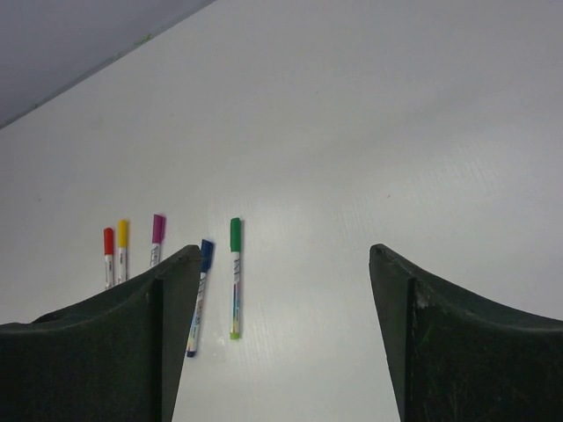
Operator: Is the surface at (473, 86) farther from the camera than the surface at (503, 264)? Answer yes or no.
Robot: Yes.
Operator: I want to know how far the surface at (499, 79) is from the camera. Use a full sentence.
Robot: From the viewpoint of this photo, the surface at (499, 79) is 344 millimetres away.
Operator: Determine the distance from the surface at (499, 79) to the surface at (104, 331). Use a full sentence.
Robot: In the real scene, the surface at (499, 79) and the surface at (104, 331) are separated by 405 millimetres, point to point.
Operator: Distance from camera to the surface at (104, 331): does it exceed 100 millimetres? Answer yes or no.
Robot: No.
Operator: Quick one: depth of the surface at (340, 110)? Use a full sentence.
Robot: The distance from the camera to the surface at (340, 110) is 410 millimetres.
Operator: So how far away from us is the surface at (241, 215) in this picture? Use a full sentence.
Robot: Measured from the camera, the surface at (241, 215) is 431 millimetres away.
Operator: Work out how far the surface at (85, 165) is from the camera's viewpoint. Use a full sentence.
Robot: The surface at (85, 165) lies at roughly 582 millimetres from the camera.
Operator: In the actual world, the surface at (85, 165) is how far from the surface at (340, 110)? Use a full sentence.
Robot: Between the surface at (85, 165) and the surface at (340, 110), the distance is 443 millimetres.
